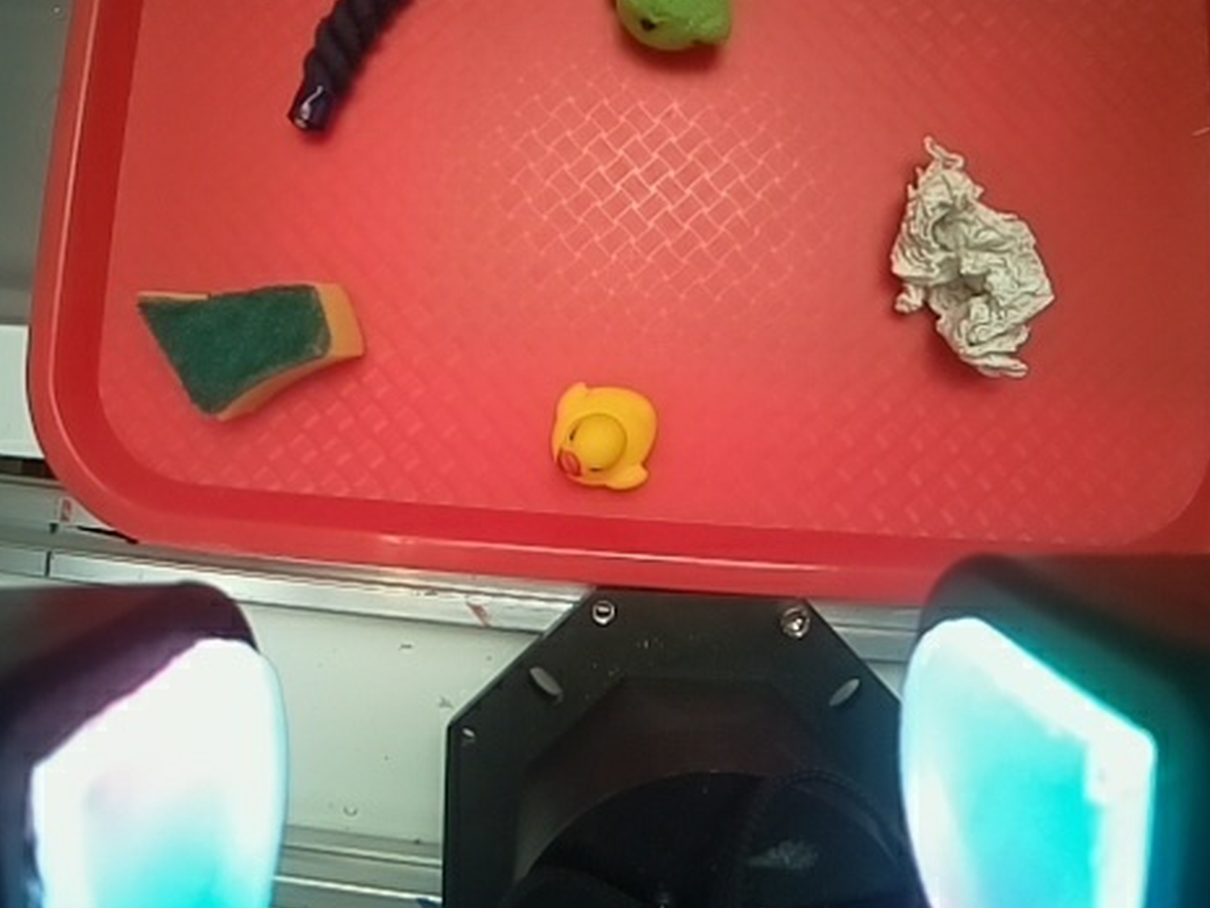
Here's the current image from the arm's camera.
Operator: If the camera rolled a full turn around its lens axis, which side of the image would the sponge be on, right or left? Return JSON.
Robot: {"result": "left"}
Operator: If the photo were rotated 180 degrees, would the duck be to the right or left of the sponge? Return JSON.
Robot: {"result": "left"}
